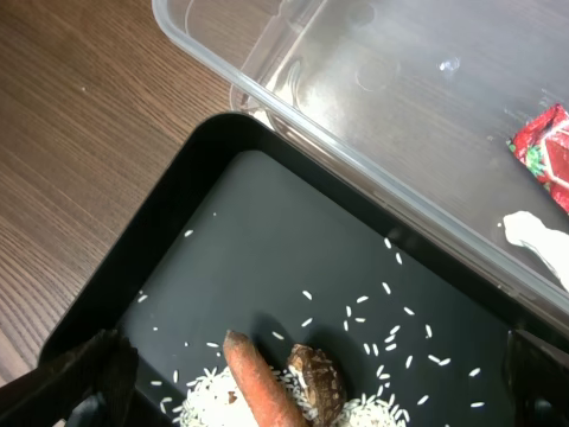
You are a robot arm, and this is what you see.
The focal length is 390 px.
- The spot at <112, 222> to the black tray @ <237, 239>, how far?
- 8.7 cm
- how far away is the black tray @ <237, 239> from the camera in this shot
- 23.9 cm
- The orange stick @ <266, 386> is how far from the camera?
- 20.4 cm
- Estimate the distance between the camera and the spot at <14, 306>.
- 27.3 cm
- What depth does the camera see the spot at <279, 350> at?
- 22.6 cm
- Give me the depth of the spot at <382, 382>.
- 21.1 cm
